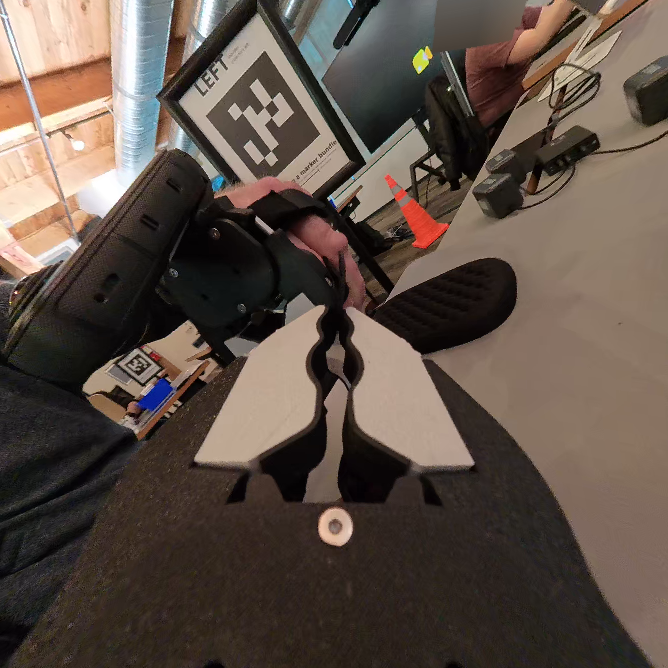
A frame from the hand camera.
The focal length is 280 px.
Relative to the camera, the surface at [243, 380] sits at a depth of 8.4 cm.
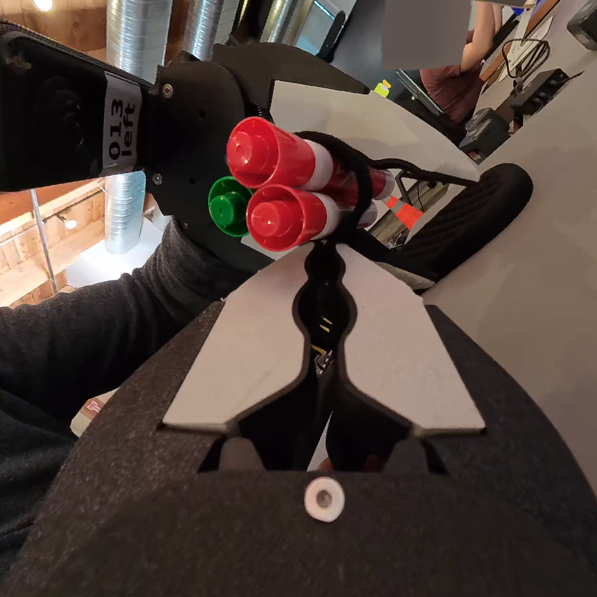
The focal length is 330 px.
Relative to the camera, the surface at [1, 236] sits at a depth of 357.0 cm.
